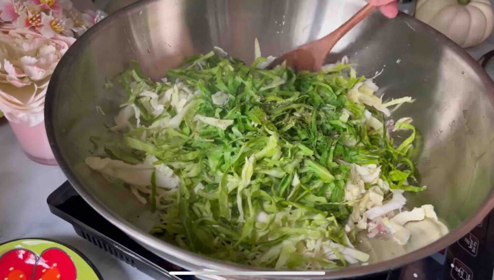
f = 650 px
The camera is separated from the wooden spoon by 0.596 metres.
